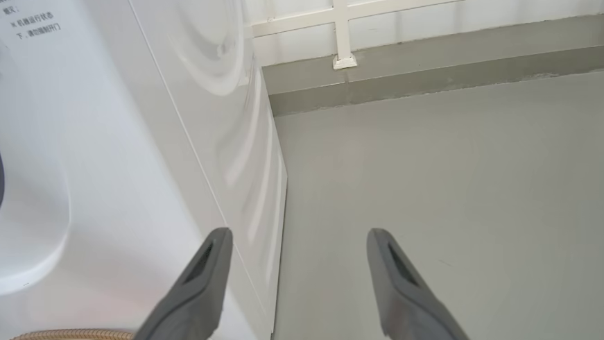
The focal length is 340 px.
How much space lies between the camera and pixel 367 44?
1154 millimetres

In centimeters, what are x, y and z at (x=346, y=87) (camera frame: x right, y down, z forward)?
(12.5, -23.2, 97.4)

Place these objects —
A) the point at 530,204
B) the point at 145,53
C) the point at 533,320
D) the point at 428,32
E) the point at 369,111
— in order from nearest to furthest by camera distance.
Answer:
1. the point at 145,53
2. the point at 533,320
3. the point at 530,204
4. the point at 369,111
5. the point at 428,32

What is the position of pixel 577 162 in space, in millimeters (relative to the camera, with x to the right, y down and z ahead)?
(526, -15, 659)

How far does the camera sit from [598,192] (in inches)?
23.28

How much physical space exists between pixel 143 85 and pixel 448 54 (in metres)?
0.982

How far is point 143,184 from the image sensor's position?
0.251 metres

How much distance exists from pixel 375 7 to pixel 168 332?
1027 millimetres

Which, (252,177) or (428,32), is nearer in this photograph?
(252,177)

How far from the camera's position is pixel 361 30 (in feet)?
3.692

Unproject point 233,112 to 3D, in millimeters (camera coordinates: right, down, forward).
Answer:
(-84, -70, 419)

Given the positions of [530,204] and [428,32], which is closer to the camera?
[530,204]

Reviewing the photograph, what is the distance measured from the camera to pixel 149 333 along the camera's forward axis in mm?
63

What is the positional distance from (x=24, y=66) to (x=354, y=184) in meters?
0.604

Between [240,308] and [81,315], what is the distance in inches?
7.55

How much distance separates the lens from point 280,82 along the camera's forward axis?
1043mm

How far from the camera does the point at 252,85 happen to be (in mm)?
525

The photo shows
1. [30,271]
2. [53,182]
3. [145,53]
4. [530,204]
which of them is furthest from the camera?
[530,204]

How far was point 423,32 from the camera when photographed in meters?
1.130

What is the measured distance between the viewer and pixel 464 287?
50.0cm

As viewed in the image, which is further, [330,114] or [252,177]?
[330,114]

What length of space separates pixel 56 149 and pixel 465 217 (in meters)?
0.600

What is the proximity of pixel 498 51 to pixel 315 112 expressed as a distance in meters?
0.529
